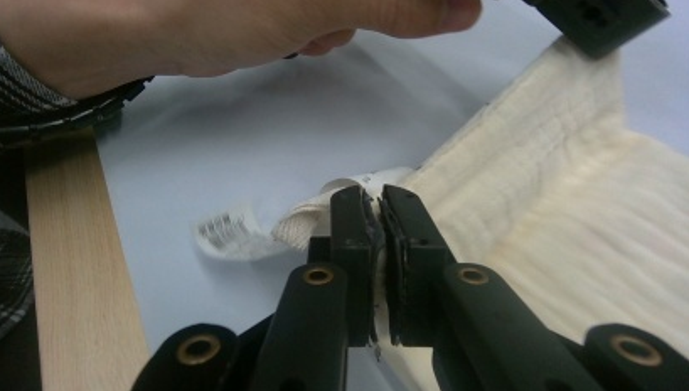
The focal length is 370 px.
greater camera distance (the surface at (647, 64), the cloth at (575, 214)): the surface at (647, 64)
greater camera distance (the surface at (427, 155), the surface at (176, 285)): the surface at (427, 155)
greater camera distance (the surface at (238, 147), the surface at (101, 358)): the surface at (238, 147)
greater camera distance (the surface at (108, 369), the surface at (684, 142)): the surface at (684, 142)
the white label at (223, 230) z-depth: 15.7 centimetres
